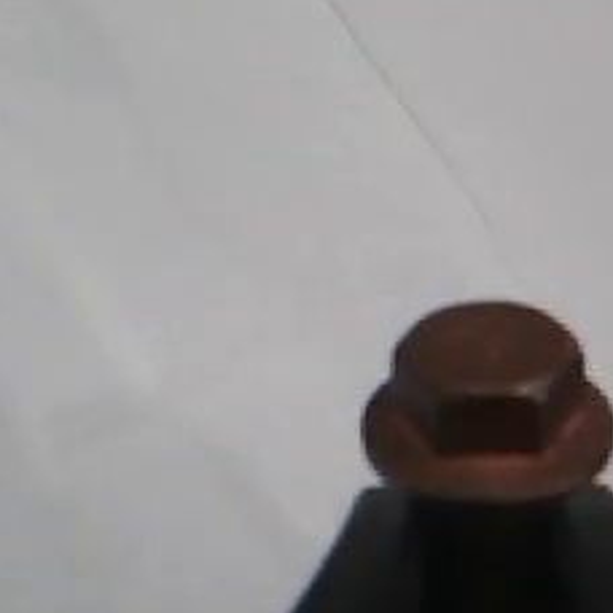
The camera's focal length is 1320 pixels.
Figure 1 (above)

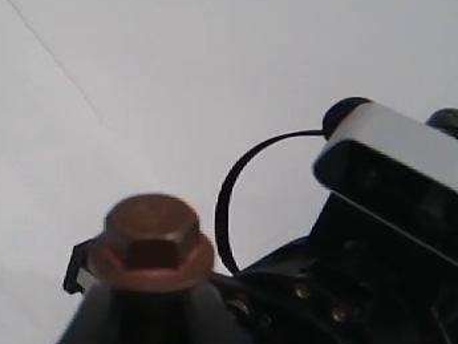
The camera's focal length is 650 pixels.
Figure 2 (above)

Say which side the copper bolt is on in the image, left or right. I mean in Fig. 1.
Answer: right
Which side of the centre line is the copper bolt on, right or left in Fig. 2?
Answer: left
